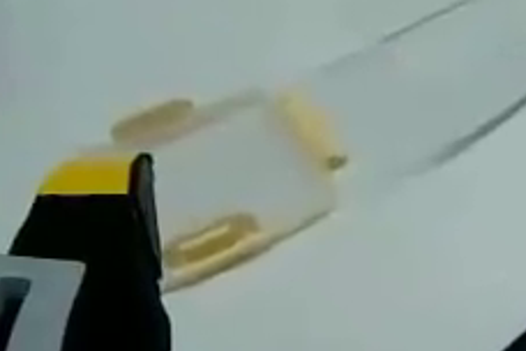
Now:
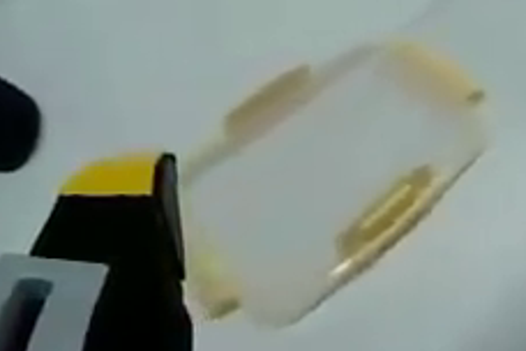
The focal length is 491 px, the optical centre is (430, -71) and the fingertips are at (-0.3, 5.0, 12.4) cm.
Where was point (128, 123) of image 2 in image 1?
[57, 113]
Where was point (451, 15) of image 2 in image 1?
[348, 76]
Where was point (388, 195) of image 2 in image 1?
[208, 229]
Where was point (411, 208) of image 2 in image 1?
[233, 248]
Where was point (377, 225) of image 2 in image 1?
[197, 250]
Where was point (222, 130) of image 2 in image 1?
[111, 137]
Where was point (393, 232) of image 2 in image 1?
[215, 262]
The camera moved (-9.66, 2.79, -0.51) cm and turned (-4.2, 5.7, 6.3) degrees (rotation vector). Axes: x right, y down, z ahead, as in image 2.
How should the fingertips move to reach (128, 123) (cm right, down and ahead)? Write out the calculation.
In image 1: (57, 113)
Lens distortion: too large to triangulate
Depth ~ 25.0 cm
Right of the camera ~ -19.2 cm
Down from the camera ~ 12.3 cm
Offset = (right, down, depth) - fingertips = (-19.2, 12.3, 25.0) - (-0.3, 5.0, 12.4) = (-18.9, 7.3, 12.6) cm
Between the fingers? no
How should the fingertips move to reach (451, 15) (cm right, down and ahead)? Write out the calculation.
In image 1: (348, 76)
Lens distortion: small
Without the rotation = (348, 76) rotated by (4.2, -5.7, -6.3) degrees = (314, 51)
Disparity in x = 314 - 451 = -137 px
Pixels from centre = 314 - 430 = -116 px
Depth = (focal length * move right - pixels from centre * move ahead) / disparity = (491 * (-9.66) - (-116) * (-0.51)) / (-137) = (-4743.06 - 59.16) / (-137) = -4802.22 / (-137) = 35.1 cm
Right of the camera = (x - centre x) * depth / focal length = (451 - 430) * 35.1 / 491 = 1.5 cm
Down from the camera = (y - centre y) * depth / focal length = (15 - (-71)) * 35.1 / 491 = 6.1 cm
Offset = (right, down, depth) - fingertips = (1.5, 6.1, 35.1) - (-0.3, 5.0, 12.4) = (1.8, 1.1, 22.7) cm
Between the fingers? no
